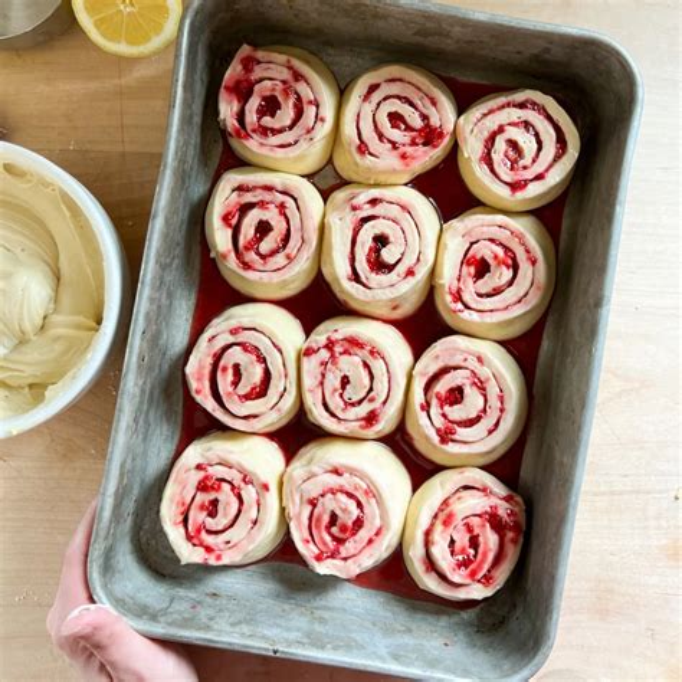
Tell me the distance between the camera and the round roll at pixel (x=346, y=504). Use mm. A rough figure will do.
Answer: About 782 millimeters.
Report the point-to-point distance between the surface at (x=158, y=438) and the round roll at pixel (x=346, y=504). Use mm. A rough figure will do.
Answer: About 114 millimeters.
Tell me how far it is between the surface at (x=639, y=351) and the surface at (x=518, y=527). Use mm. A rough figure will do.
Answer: About 134 millimeters.
